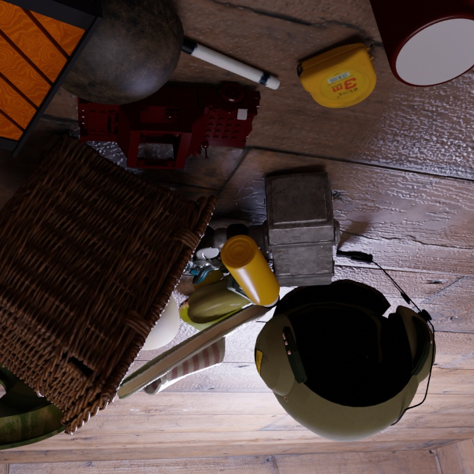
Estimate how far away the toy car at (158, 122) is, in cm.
57.1
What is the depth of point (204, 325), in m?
0.999
